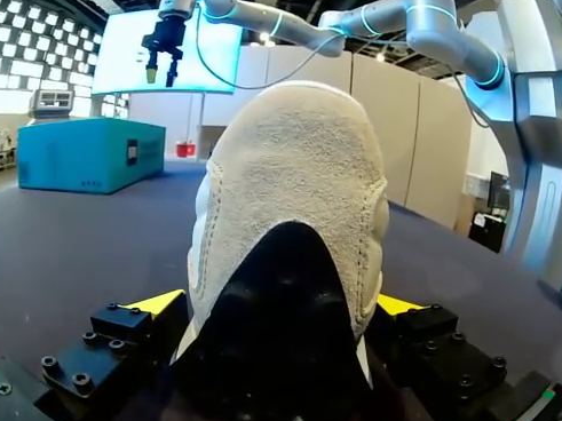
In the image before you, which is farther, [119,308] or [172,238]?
[172,238]

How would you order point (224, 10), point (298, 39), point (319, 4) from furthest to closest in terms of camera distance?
point (319, 4) → point (298, 39) → point (224, 10)

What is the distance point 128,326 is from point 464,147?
3161 millimetres

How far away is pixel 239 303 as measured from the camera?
0.206ft

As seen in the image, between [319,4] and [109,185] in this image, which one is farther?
[319,4]

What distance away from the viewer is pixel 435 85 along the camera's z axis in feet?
6.550

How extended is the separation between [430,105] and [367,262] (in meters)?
2.790

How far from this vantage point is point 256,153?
0.071m

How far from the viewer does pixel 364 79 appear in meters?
2.001

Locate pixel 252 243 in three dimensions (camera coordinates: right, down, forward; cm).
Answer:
(-0.8, 1.0, 7.0)

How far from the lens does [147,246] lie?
209mm

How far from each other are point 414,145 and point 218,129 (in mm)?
1940

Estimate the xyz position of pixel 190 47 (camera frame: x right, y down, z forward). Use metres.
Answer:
(-0.576, -1.041, 1.214)

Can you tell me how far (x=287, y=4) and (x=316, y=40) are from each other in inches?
222.26

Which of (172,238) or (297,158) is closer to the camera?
(297,158)

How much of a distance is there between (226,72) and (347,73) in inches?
49.17

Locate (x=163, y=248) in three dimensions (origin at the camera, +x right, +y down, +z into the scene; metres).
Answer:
(-0.113, 0.038, 0.212)

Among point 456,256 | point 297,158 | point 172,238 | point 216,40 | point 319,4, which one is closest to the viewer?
point 297,158

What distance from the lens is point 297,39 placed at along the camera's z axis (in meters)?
0.633

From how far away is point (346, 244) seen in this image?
7.1cm

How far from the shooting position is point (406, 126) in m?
2.138

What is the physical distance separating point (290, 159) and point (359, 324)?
0.060 metres

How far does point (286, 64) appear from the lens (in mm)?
1985
